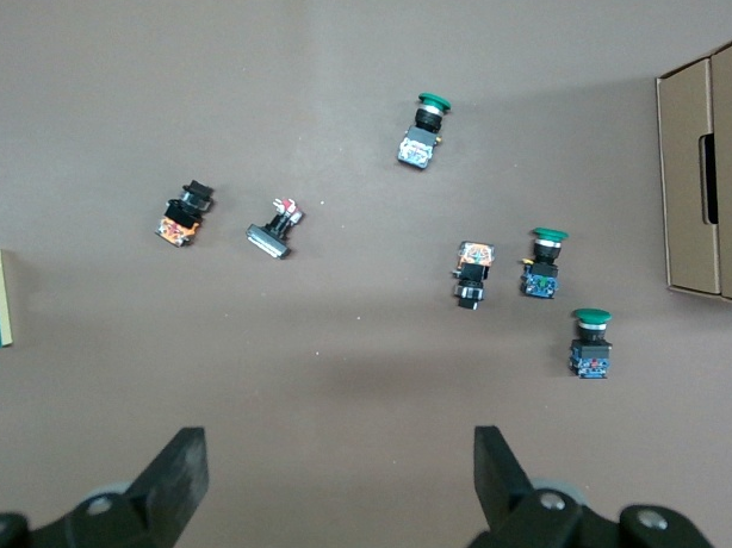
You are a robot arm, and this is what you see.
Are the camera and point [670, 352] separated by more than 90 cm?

No

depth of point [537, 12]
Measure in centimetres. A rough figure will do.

About 51 cm

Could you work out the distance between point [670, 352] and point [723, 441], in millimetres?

About 133 mm

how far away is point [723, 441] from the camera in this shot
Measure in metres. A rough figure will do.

About 0.56 m

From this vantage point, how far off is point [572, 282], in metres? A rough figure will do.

About 0.55 m

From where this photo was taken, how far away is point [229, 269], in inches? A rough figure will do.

About 22 in

